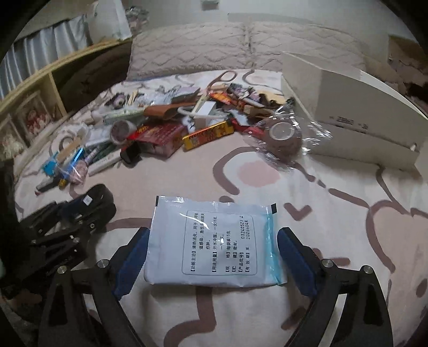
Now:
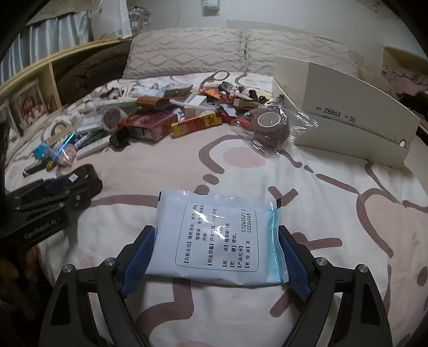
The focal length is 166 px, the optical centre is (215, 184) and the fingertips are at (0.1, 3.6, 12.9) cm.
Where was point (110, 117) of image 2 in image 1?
[118, 129]
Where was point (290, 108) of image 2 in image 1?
[303, 116]
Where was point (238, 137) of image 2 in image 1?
[251, 148]
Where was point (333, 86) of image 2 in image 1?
[346, 95]
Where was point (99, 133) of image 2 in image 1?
[109, 146]
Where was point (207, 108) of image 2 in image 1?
[218, 117]
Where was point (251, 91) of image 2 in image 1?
[261, 95]
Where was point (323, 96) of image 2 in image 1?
[336, 105]
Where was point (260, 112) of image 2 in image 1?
[272, 123]
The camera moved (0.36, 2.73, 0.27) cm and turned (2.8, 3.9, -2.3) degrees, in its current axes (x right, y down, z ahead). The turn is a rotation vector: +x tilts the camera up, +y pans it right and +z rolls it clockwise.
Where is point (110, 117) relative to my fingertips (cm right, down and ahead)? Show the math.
In image 1: (118, 129)
Lens distortion: too large to triangulate
Estimated depth ≈ 22.4 cm
Right of the camera ≈ -17.8 cm
Down from the camera ≈ -11.5 cm
Offset = (right, down, depth) - fingertips = (-17.8, -11.5, 22.4) - (0.1, 3.6, 12.9) = (-17.9, -15.1, 9.5) cm
Between the fingers? no
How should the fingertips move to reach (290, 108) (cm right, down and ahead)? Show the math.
In image 1: (303, 116)
Lens distortion: large, but it has little effect on this depth
Corrected for the turn = (303, 116) rotated by (-2.8, -3.9, 2.3) degrees = (290, 130)
Disparity in y = 130 - 108 = 22 px
Pixels from centre = 130 - 184 = -54 px
Depth = (focal length * move down - pixels from centre * move ahead) / disparity = (166 * 2.73 - (-54) * 0.27) / 22 = (453.18 - (-14.58)) / 22 = 467.76 / 22 = 21.3 cm
Right of the camera ≈ 11.4 cm
Down from the camera ≈ -11.5 cm
Offset = (right, down, depth) - fingertips = (11.4, -11.5, 21.3) - (0.1, 3.6, 12.9) = (11.3, -15.1, 8.4) cm
Between the fingers? no
